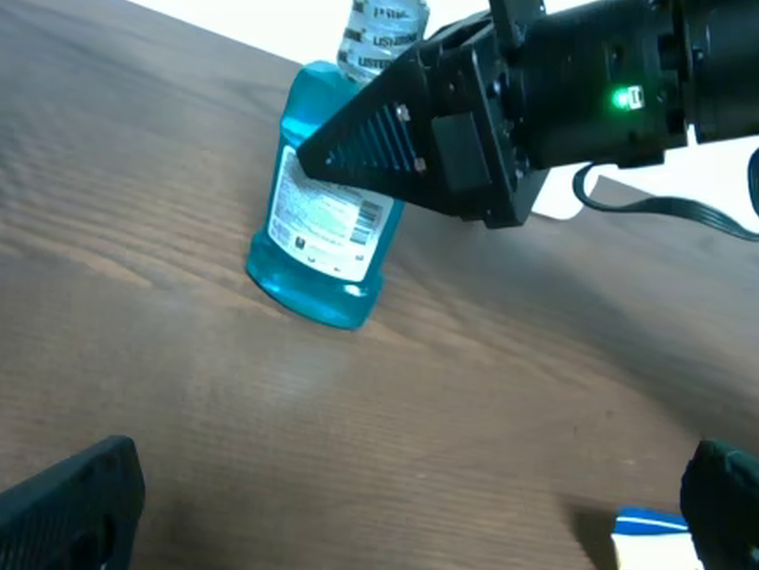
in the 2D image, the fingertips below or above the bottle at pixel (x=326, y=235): below
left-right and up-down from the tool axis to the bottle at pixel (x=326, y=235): 41 mm to the left; 38 mm down
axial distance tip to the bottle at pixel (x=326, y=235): 195 mm
